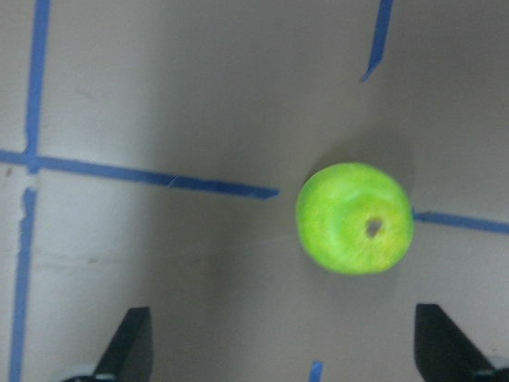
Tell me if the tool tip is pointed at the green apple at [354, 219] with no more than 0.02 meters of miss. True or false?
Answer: false
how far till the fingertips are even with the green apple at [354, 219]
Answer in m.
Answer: 0.116 meters
